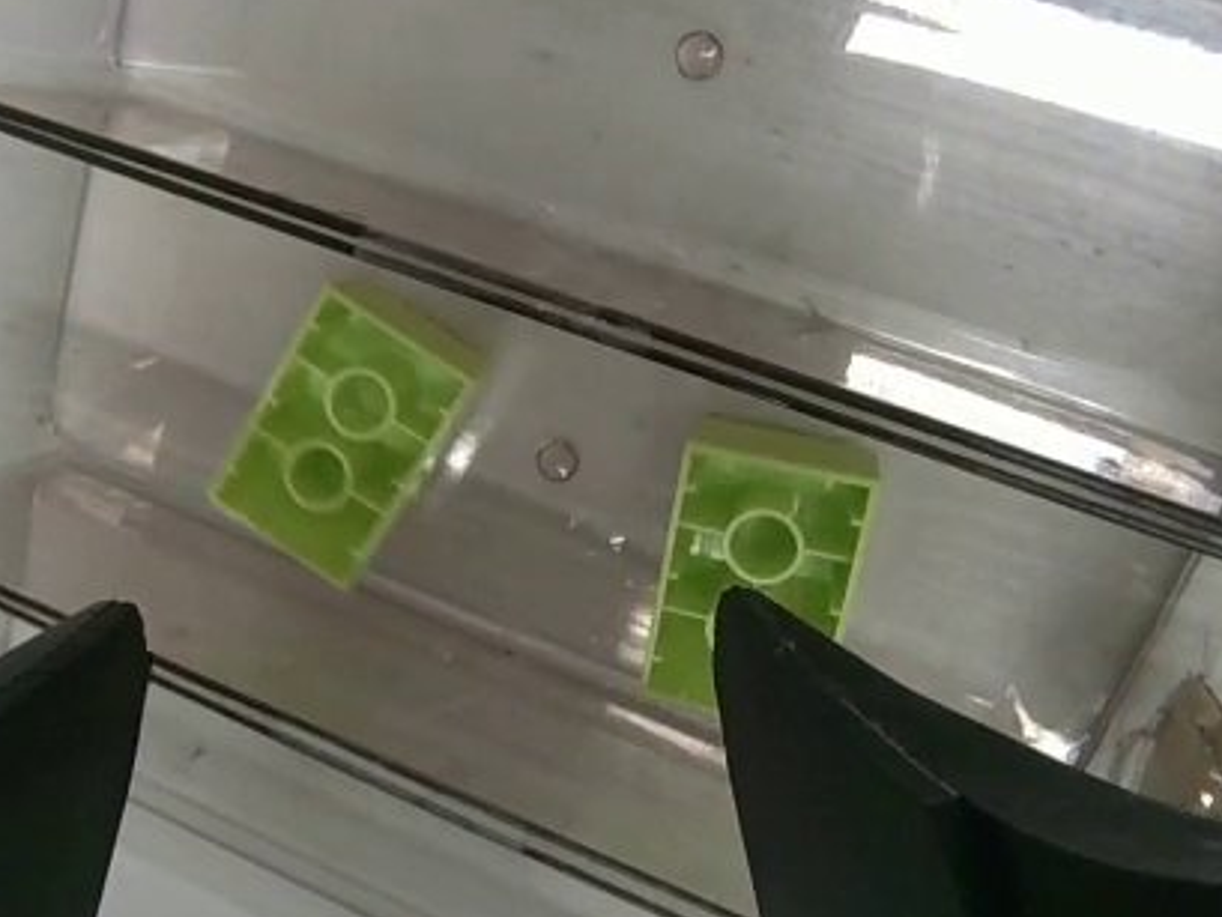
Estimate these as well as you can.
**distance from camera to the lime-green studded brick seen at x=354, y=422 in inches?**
8.3

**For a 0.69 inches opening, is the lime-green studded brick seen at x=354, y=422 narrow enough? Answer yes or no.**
no

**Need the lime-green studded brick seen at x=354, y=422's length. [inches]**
2.0

